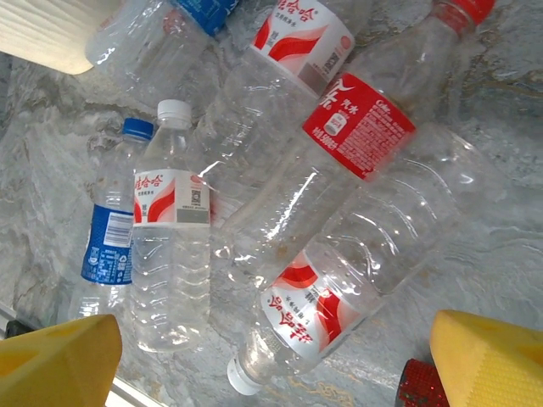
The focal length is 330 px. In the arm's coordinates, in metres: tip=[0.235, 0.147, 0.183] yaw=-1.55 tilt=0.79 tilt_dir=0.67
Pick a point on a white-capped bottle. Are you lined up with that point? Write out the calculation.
White-capped bottle: at (170, 254)
Going straight down, the gripper lands at: (382, 289)
Gap right in the picture ≈ -0.181 m
Gap up in the picture ≈ 0.024 m
Picture right, in the arm's axes = (cos(yaw), sin(yaw)) = (cos(-1.55), sin(-1.55)) = (0.021, -1.000)
Picture up, in the arm's axes = (-sin(yaw), cos(yaw)) = (1.000, 0.021)
Move = gap right × picture right + gap up × picture up = -0.181 × (0.021, -1.000) + 0.024 × (1.000, 0.021) = (0.020, 0.182) m
Target = tip + move = (0.235, 0.147) + (0.020, 0.182) = (0.255, 0.329) m
Distance to move = √(0.020² + 0.182²) = 0.183 m
Lined up (within 0.02 m)? 0.183 ≥ 0.02, so no
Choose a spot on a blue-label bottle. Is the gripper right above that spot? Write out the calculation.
Blue-label bottle: at (106, 246)
Going straight down, the gripper lands at: (382, 289)
Gap right in the picture ≈ -0.264 m
Gap up in the picture ≈ 0.034 m
Picture right, in the arm's axes = (cos(yaw), sin(yaw)) = (cos(-1.55), sin(-1.55)) = (0.021, -1.000)
Picture up, in the arm's axes = (-sin(yaw), cos(yaw)) = (1.000, 0.021)
Move = gap right × picture right + gap up × picture up = -0.264 × (0.021, -1.000) + 0.034 × (1.000, 0.021) = (0.028, 0.265) m
Target = tip + move = (0.235, 0.147) + (0.028, 0.265) = (0.263, 0.412) m
Distance to move = √(0.028² + 0.265²) = 0.266 m
Lined up (within 0.02 m)? 0.266 ≥ 0.02, so no
